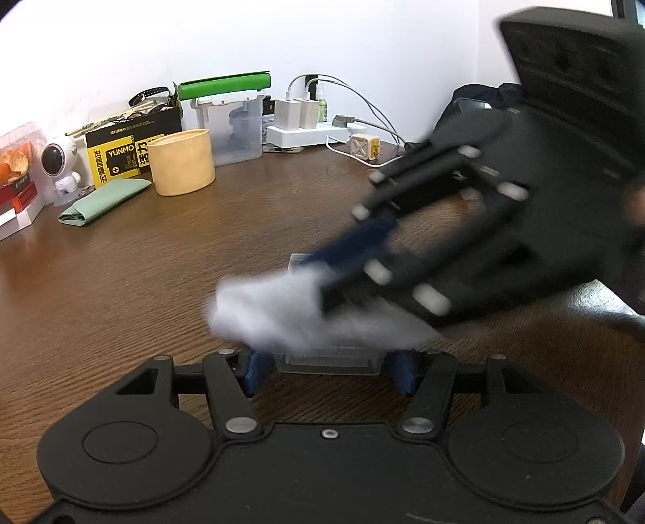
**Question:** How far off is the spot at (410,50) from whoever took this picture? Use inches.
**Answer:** Approximately 27.4 inches.

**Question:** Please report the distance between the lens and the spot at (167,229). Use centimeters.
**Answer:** The camera is 28.4 centimeters from the spot at (167,229).

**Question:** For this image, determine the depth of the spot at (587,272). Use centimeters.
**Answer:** Depth: 6.3 centimeters.

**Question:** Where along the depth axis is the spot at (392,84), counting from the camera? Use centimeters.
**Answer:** The camera is 74.0 centimeters from the spot at (392,84).

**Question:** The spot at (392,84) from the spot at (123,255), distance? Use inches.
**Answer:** They're about 31.8 inches apart.

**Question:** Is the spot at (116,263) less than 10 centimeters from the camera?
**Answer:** No.

